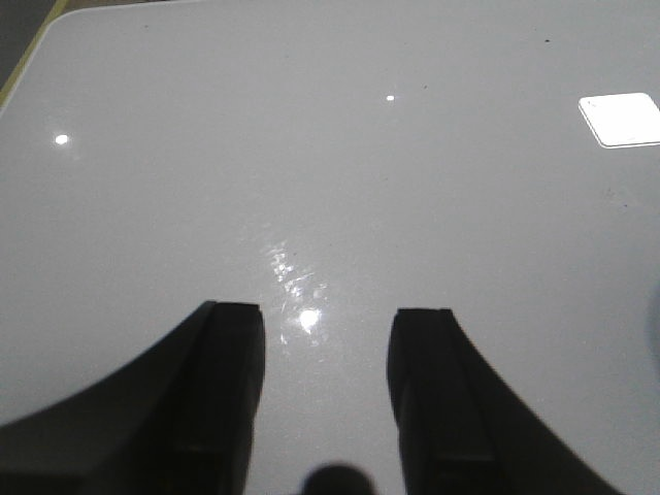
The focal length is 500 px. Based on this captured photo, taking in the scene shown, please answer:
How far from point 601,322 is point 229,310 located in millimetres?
327

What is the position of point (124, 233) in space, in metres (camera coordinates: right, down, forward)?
(-0.180, 0.008, 0.443)

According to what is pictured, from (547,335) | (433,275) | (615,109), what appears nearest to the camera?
(547,335)

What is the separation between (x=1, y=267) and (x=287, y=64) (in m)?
0.361

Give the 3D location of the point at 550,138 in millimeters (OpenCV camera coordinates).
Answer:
(208, -82, 483)

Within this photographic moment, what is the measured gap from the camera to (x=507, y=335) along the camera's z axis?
1.166ft

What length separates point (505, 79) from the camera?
0.548 meters

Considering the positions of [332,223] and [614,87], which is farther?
[614,87]

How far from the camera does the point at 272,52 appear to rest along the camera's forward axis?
24.35 inches

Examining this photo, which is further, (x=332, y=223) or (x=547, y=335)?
(x=332, y=223)

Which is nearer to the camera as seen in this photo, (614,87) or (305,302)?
(305,302)

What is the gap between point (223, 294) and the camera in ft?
1.294

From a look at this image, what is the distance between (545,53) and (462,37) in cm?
9.5

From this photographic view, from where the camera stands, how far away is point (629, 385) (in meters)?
0.328

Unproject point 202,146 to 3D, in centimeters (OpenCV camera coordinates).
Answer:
(-13.0, -7.9, 51.2)

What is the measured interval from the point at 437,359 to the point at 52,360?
359 millimetres

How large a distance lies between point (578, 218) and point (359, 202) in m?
0.180

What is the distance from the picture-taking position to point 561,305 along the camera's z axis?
368 mm

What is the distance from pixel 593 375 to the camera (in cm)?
33.3

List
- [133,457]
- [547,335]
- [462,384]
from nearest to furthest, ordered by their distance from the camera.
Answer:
[133,457]
[462,384]
[547,335]

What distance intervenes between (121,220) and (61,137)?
15.5 centimetres

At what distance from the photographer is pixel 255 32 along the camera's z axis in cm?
65.0

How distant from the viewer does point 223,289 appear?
1.303 ft
